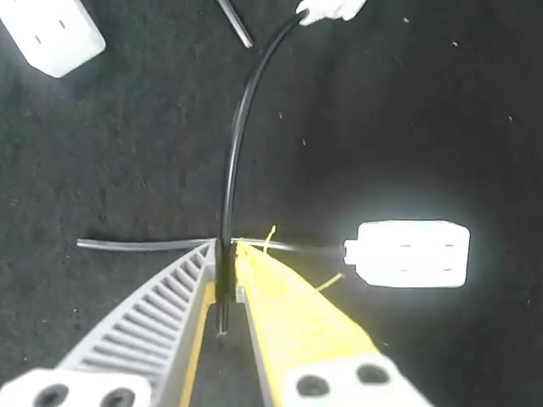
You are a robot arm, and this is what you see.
Estimate depth: the strip at [412, 255].
Approximately 17.6 centimetres.
What's the distance to the spot at pixel [535, 224] from the camera position?
Approximately 19.8 centimetres.
Estimate depth: the spot at pixel [116, 381].
Approximately 6.9 centimetres.
the camera and the spot at pixel [383, 328] more than 10 centimetres apart?
Yep.
Does the gap between the lens and the spot at pixel [350, 119] exceed 10 centimetres?
Yep.
camera to the spot at pixel [53, 177] distance pls
Approximately 18.6 centimetres.
What distance is the spot at pixel [146, 72] from the camera at?
Approximately 18.3 centimetres.
Camera distance of the spot at pixel [477, 59]?
Approximately 18.7 centimetres.
